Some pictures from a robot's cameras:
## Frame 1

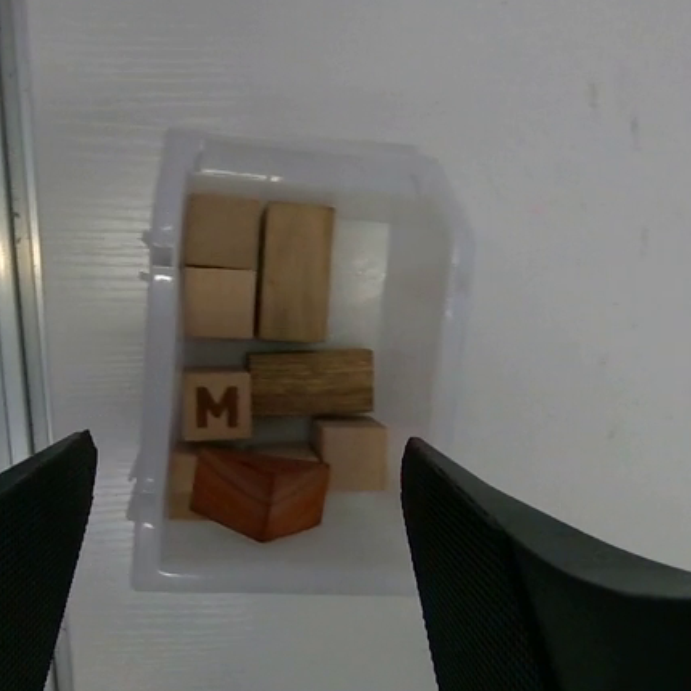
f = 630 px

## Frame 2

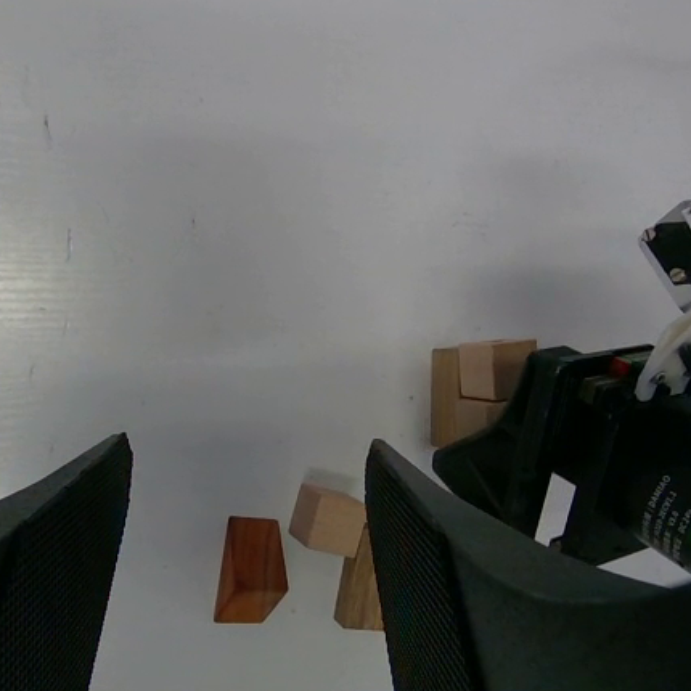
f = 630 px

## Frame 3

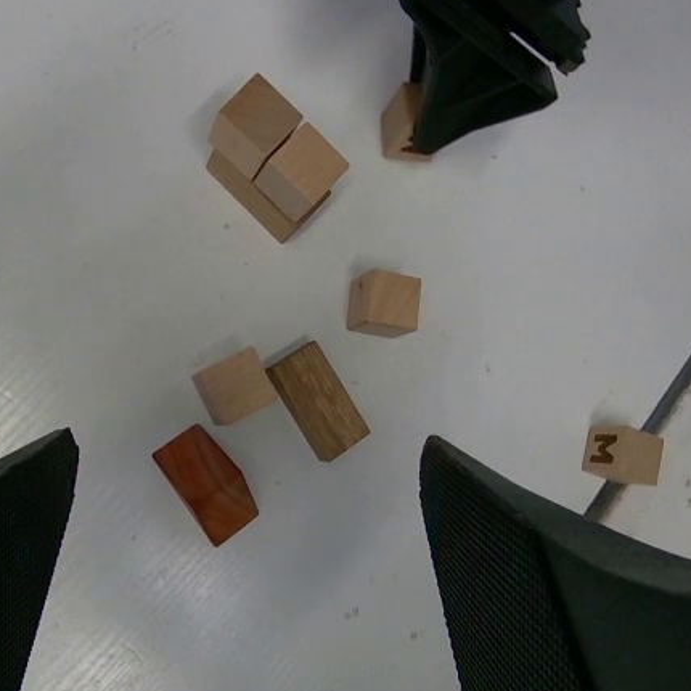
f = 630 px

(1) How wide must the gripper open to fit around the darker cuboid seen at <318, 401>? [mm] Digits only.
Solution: 33
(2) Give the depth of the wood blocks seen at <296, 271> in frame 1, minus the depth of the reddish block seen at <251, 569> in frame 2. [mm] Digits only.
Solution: -56
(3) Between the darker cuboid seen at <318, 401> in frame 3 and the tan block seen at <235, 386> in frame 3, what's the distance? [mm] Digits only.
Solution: 52
